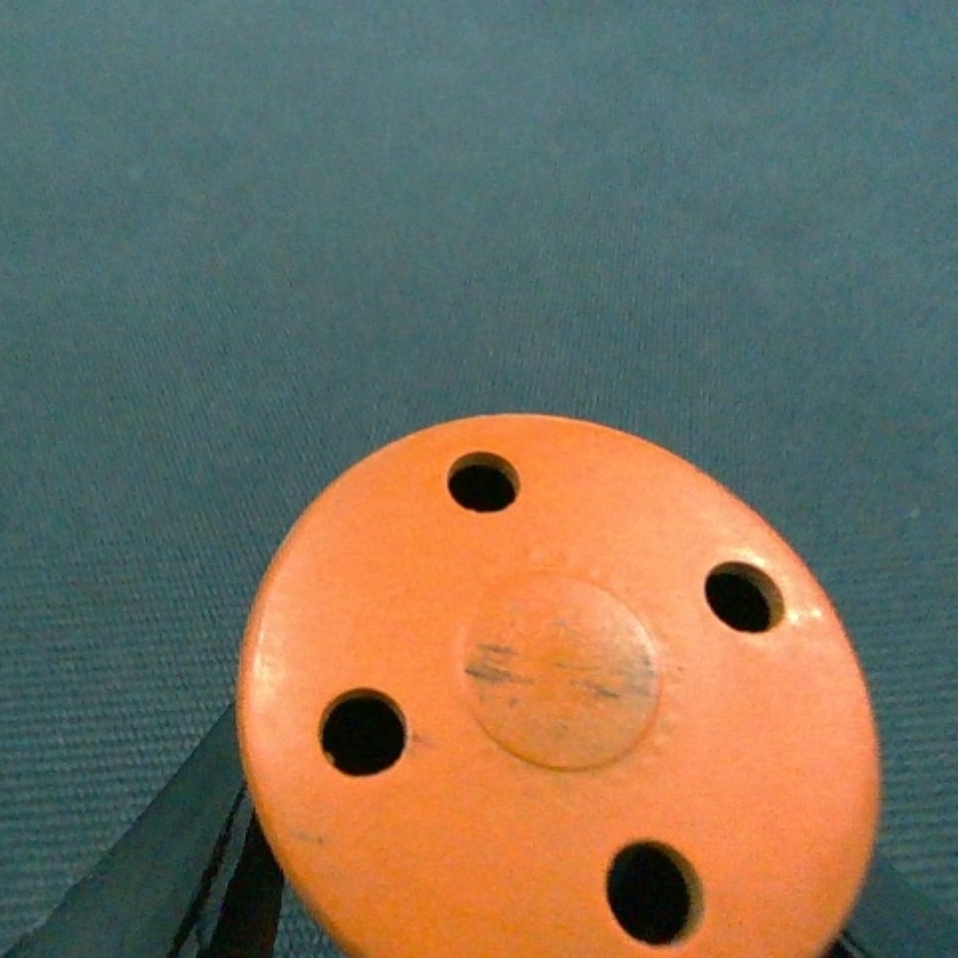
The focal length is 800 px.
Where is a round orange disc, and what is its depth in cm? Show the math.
Position in the image: (553, 709)
Edge pixels: (240, 686), (863, 686)
Size in pixels = 863 - 240 = 623 px
Actual size ≈ 5.2 cm
Depth = focal length · actual size / size in pixels = 800 · 5.2 / 623 = 6.7 cm
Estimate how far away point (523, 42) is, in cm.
38.8
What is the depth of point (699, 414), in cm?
22.2
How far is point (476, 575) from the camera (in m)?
0.068
